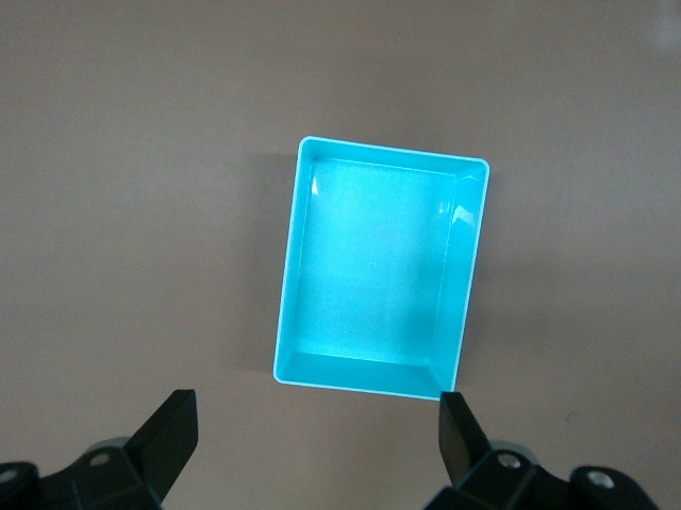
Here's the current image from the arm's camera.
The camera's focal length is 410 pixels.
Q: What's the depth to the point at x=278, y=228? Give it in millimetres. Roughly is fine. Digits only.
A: 622
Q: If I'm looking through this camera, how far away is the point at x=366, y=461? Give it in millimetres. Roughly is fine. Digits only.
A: 666
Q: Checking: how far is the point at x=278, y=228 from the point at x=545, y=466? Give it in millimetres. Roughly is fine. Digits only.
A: 584
